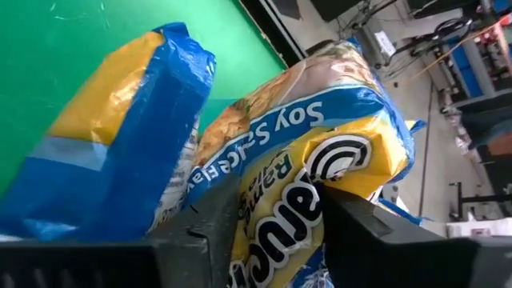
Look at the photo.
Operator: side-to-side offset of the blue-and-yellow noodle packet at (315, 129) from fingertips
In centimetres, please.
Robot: 1.1 cm right.
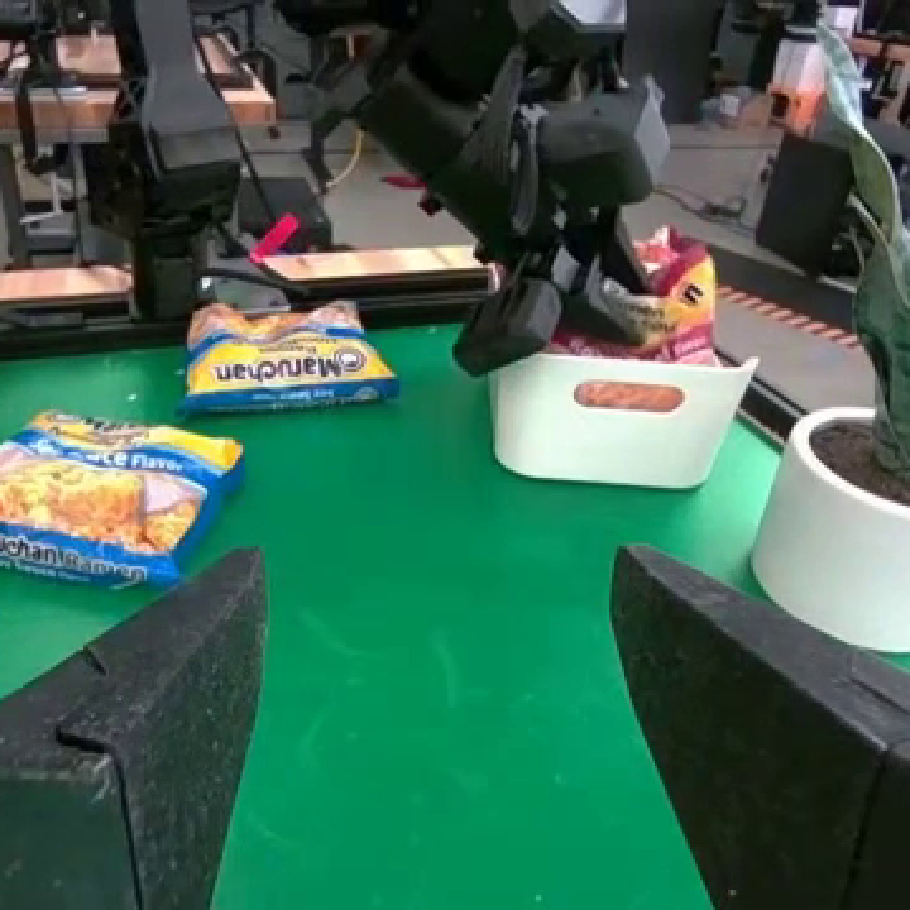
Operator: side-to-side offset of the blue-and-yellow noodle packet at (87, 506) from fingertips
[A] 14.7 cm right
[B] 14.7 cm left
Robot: B
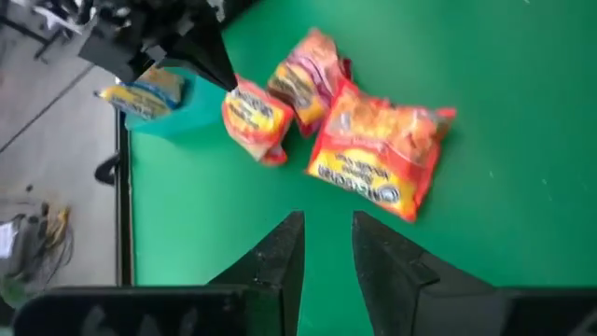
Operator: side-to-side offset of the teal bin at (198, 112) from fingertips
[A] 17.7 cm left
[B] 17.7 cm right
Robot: A
